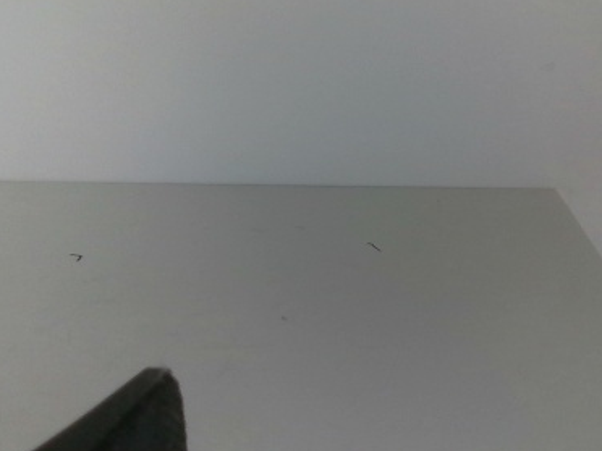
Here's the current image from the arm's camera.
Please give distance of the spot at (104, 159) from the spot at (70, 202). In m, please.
0.052 m
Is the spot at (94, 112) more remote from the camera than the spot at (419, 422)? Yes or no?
yes
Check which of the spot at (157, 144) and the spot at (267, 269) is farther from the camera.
the spot at (157, 144)
